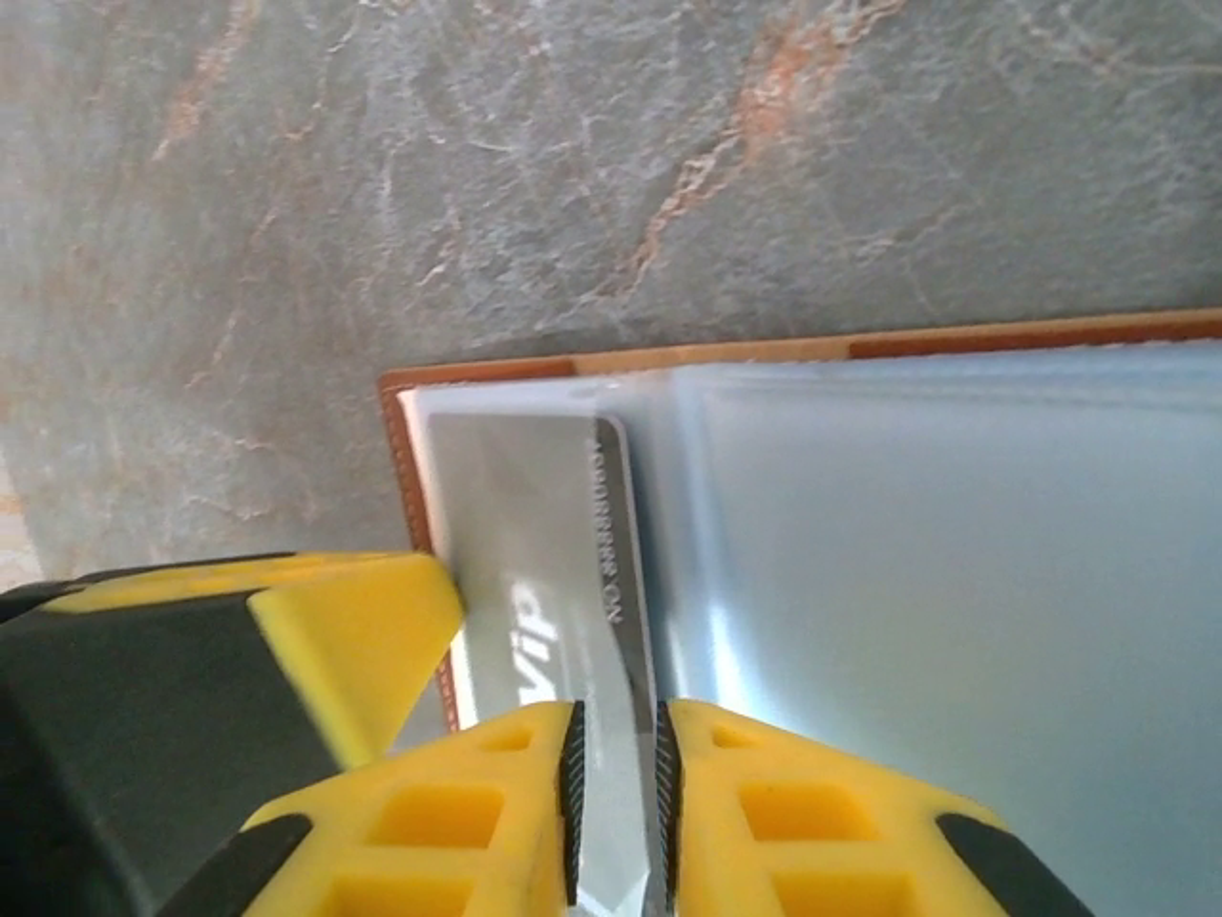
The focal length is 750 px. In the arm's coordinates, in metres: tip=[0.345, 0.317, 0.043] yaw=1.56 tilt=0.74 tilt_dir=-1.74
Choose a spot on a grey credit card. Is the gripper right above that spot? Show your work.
Grey credit card: pixel (531, 516)
Where the gripper would land: (726, 652)
Gap right in the picture ≈ -0.038 m
Gap up in the picture ≈ 0.012 m
Picture right, in the arm's axes = (cos(yaw), sin(yaw)) = (cos(1.56), sin(1.56)) = (0.011, 1.000)
Picture up, in the arm's axes = (-sin(yaw), cos(yaw)) = (-1.000, 0.011)
Move = gap right × picture right + gap up × picture up = -0.038 × (0.011, 1.000) + 0.012 × (-1.000, 0.011) = (-0.012, -0.038) m
Goal = tip + move = (0.345, 0.317) + (-0.012, -0.038) = (0.333, 0.279) m
Length of the move = √((-0.012)² + (-0.038)²) = 0.040 m
Lined up (within 0.02 m)? 0.040 ≥ 0.02, so no
